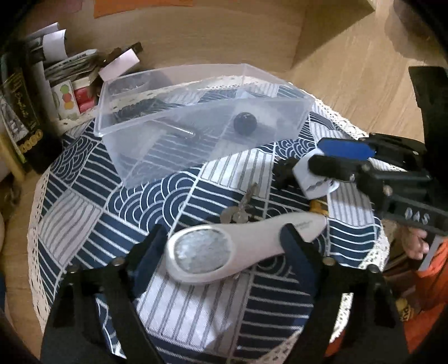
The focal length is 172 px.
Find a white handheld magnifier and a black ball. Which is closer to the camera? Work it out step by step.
White handheld magnifier: pixel (224, 249), depth ≈ 9.9 cm
Black ball: pixel (245, 122), depth ≈ 17.1 cm
Comparison: 9.9 < 17.1
Closer to the camera: white handheld magnifier
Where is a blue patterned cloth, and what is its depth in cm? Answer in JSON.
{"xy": [84, 191], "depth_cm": 14.2}
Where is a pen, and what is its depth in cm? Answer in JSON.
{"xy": [179, 131], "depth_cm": 13.7}
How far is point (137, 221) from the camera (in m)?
0.135
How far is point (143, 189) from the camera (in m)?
0.156
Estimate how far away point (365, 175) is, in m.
0.085
